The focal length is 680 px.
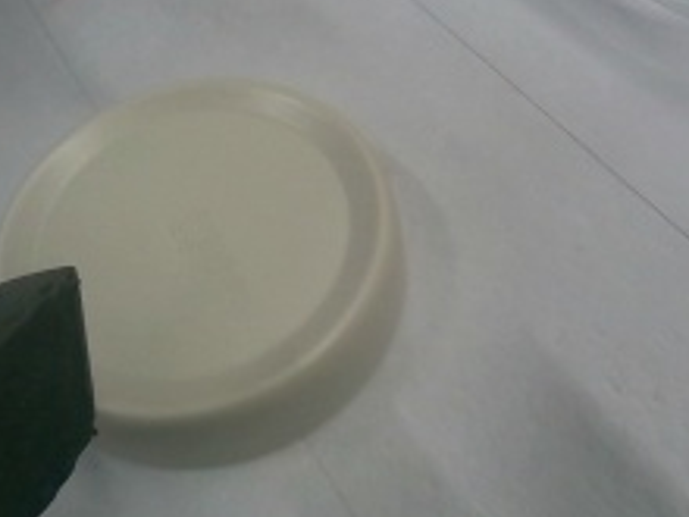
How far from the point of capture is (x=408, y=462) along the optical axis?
127 millimetres

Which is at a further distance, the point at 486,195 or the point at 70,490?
the point at 486,195

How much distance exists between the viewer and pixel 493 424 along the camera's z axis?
0.129m

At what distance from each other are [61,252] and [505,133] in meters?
0.104

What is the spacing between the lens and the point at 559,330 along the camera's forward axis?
138 millimetres

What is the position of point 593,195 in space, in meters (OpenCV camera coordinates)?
(0.057, -0.014, 0.153)

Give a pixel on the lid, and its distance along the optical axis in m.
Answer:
[202, 252], 0.132 m

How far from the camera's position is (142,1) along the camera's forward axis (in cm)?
20.4

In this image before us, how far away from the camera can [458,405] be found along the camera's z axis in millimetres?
132

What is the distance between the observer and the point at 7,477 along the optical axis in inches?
2.73

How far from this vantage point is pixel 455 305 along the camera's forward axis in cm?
14.3

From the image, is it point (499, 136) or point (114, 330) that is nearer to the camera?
point (114, 330)

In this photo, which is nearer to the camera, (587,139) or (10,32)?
(587,139)

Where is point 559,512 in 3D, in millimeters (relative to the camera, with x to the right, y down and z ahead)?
(38, 45, 120)

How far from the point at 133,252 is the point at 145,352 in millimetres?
22

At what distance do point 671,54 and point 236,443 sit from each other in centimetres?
14.4

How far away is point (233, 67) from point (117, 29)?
40mm

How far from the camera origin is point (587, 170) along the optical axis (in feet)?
0.516
